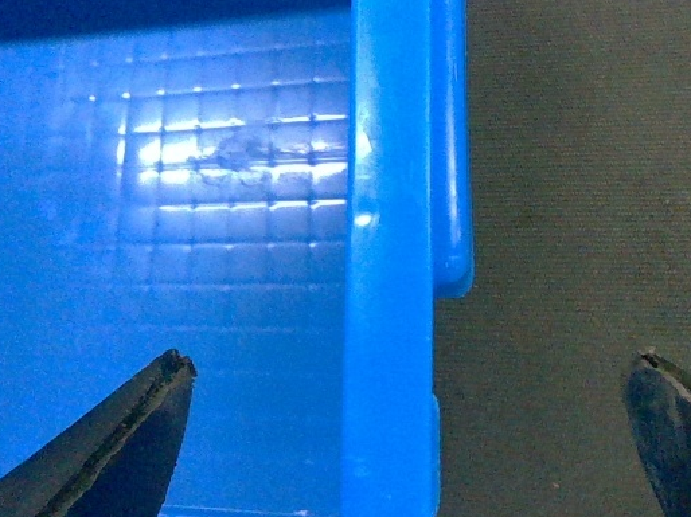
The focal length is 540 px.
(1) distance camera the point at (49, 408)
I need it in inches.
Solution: ~11.0 inches.
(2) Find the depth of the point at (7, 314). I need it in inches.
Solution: ~11.5 inches.
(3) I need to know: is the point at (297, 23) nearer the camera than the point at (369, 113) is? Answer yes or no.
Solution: No.
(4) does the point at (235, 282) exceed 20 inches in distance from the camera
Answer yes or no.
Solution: No.
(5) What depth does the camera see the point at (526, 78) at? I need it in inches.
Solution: ~10.8 inches.
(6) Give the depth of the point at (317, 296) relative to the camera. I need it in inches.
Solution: ~10.2 inches.
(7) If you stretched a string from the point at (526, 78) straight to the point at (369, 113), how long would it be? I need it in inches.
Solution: ~8.4 inches.
